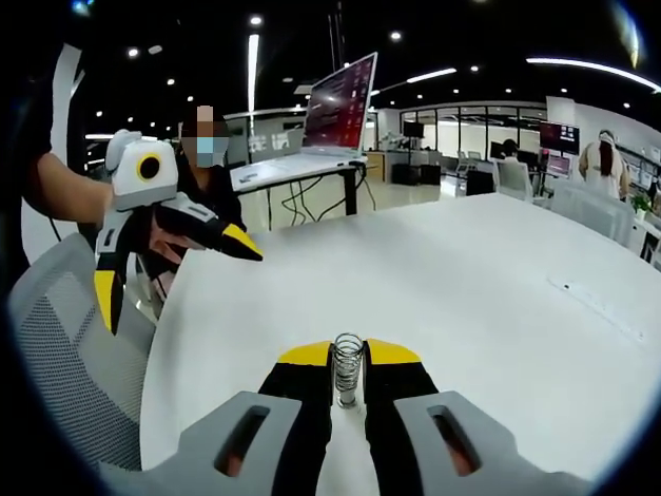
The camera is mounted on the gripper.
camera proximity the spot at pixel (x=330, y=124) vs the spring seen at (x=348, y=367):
The spring seen at (x=348, y=367).
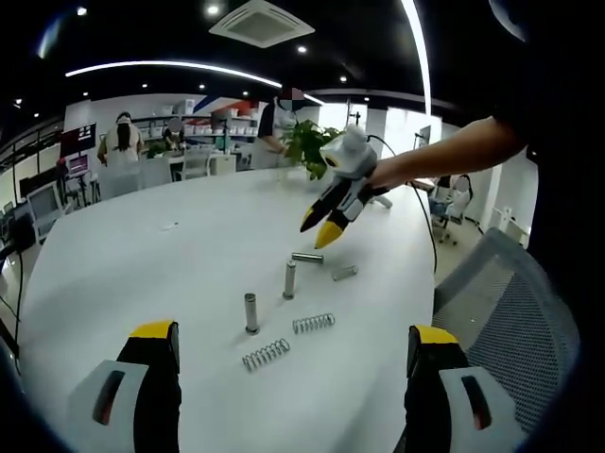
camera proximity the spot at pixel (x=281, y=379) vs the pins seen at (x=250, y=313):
The spot at pixel (x=281, y=379).
